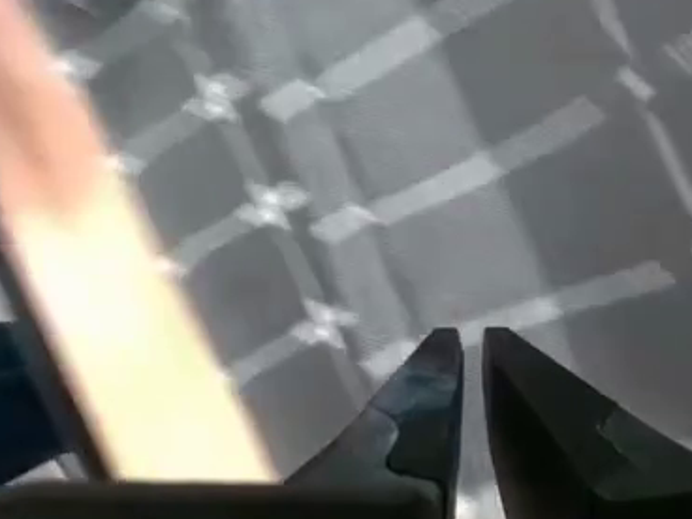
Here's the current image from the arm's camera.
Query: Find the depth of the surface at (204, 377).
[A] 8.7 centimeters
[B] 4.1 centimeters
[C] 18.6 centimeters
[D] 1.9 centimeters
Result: C
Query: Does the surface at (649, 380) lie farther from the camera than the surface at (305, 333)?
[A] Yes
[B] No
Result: B
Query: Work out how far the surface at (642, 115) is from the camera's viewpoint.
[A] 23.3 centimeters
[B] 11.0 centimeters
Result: B
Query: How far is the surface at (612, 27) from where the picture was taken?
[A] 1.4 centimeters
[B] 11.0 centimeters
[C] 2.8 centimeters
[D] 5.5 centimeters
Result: B
